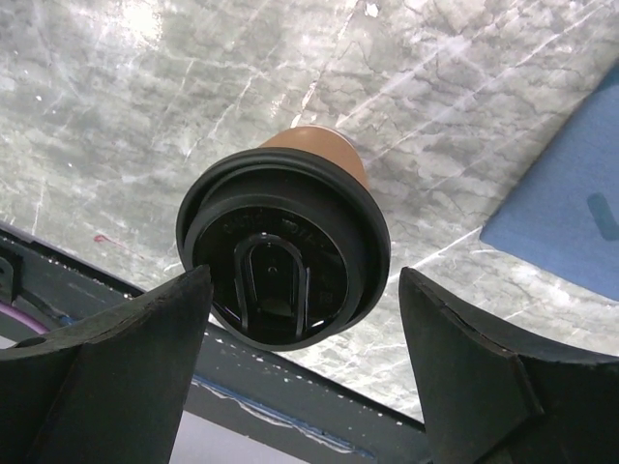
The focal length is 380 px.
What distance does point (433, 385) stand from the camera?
105mm

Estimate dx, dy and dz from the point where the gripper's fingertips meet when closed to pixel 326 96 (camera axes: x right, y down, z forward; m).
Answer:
(0.011, -0.093, 0.061)

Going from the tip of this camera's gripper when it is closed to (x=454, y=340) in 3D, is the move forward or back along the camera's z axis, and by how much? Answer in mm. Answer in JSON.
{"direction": "back", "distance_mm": 60}

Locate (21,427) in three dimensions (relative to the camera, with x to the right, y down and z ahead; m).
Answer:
(-0.046, 0.031, 0.059)

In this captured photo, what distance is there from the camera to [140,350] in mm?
91

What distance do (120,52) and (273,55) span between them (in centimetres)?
9.0

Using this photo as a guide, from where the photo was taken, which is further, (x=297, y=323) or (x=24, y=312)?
(x=24, y=312)

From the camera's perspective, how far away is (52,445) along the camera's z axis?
66 millimetres

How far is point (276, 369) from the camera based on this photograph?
33.4 cm

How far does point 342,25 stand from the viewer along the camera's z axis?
19.2cm

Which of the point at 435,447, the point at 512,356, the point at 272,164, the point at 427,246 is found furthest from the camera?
the point at 427,246

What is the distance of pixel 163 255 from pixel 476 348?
0.26m

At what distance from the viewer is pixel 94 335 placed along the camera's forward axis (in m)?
0.08

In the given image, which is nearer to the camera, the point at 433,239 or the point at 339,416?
the point at 433,239

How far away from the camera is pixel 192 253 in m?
0.15

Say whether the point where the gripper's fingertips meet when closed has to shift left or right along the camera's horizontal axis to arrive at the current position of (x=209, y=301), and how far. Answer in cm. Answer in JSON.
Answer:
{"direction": "left", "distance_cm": 3.6}

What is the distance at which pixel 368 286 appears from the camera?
14.8cm

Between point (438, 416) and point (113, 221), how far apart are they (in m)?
0.26

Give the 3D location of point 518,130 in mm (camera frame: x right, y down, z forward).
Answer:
(110, -54, 205)

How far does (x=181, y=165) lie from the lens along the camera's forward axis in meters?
0.25

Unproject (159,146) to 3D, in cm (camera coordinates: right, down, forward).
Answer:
(-10.0, -5.3, 24.1)

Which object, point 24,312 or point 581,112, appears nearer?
point 581,112

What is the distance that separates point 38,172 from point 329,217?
0.24 meters

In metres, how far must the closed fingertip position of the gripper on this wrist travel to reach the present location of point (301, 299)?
0.009

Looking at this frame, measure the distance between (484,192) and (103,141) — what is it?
24.2 cm

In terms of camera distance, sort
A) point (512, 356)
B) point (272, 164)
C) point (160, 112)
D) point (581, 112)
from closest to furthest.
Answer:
point (512, 356) < point (272, 164) < point (581, 112) < point (160, 112)

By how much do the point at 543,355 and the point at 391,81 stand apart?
0.17 metres
